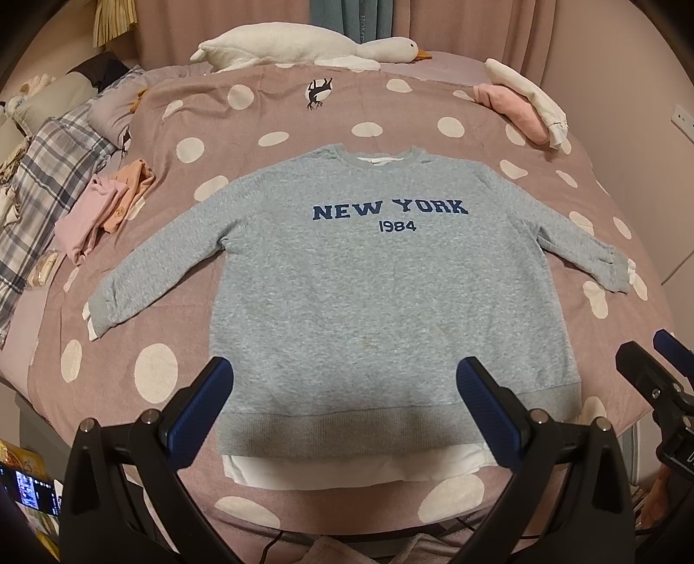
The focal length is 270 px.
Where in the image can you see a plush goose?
(303, 46)

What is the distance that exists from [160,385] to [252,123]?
56.3cm

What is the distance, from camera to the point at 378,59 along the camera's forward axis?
2.324 ft

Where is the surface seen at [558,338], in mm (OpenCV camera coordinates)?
(236, 62, 224)

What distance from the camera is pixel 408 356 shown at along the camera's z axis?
9.13 inches

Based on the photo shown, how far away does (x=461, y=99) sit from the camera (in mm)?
527

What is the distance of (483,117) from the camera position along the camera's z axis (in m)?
0.502

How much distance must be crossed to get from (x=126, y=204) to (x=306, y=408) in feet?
1.655

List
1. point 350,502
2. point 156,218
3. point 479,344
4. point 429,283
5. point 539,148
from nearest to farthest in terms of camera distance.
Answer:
point 350,502
point 479,344
point 429,283
point 156,218
point 539,148

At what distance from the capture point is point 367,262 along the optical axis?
298mm

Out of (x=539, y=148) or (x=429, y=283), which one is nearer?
(x=429, y=283)

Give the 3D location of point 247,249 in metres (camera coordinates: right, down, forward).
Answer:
(-0.123, -0.041, 0.308)

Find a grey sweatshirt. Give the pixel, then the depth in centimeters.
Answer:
(368, 282), 28.2 centimeters

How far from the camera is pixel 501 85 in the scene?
462mm

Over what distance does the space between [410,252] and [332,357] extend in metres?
0.152

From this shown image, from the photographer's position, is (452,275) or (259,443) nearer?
(259,443)

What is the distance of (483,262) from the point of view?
29.8cm

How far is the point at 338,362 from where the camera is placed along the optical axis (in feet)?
0.754

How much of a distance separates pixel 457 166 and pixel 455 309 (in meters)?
0.291
